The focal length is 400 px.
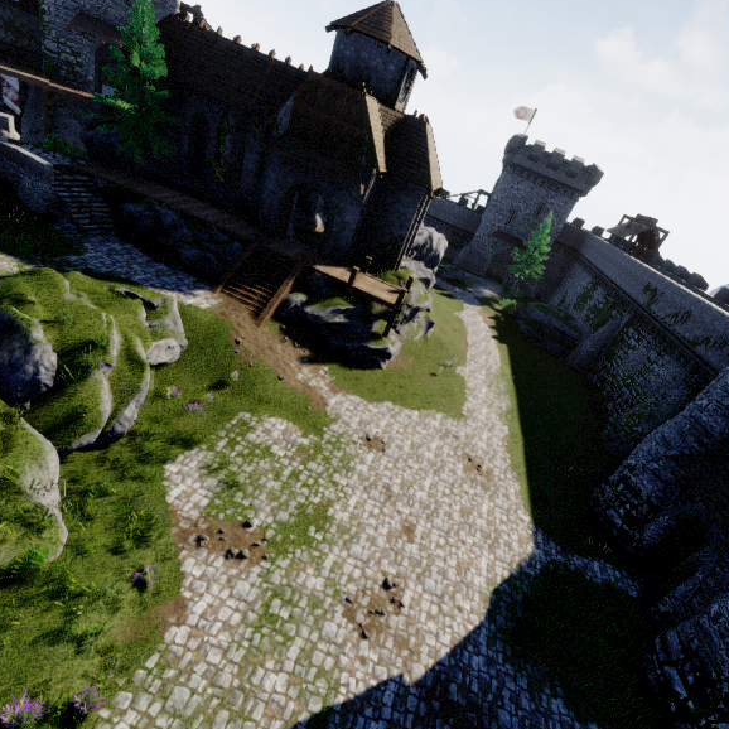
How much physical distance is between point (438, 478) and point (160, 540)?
11.3 meters

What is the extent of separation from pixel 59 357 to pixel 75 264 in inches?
307

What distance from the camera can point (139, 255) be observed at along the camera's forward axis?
2226 centimetres

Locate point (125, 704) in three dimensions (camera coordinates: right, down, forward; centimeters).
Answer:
(-519, 741, 876)

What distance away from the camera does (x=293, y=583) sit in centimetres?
1214

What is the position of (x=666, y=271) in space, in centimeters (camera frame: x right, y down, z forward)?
(2945, -900, 3867)

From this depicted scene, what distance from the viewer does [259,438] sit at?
54.7 ft

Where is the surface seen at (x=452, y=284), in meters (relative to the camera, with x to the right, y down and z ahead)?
(10.32, -9.32, 47.16)

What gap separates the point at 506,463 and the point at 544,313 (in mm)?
26047

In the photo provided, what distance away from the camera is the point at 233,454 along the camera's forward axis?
51.0ft

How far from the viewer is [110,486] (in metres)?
12.9

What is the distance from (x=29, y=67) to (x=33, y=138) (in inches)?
249

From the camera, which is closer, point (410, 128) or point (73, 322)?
point (73, 322)

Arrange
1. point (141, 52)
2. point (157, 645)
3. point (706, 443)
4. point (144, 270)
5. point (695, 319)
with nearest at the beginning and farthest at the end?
point (157, 645) < point (706, 443) < point (144, 270) < point (141, 52) < point (695, 319)

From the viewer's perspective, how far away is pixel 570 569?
54.7 feet

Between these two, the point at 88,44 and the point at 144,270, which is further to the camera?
the point at 88,44

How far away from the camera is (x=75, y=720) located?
27.0ft

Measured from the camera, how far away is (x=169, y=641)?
32.7 feet

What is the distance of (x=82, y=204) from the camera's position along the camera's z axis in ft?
74.2

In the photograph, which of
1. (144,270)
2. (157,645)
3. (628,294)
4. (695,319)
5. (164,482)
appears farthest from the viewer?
(628,294)

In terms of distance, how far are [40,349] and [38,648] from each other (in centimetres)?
823

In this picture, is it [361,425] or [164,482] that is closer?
[164,482]

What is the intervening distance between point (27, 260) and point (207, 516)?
14.5 metres
